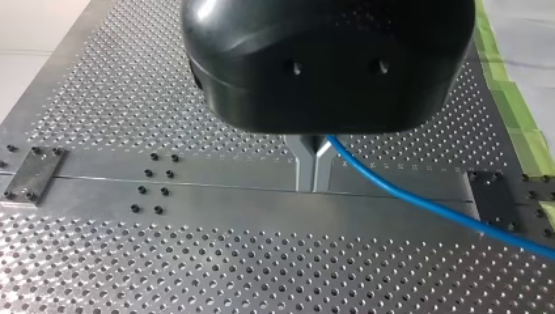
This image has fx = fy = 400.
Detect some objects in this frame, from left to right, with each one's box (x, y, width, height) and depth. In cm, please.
1. gray metal plate: [0, 179, 555, 134]; 48.7 cm
2. green tape: [475, 0, 80, 177]; 60.2 cm

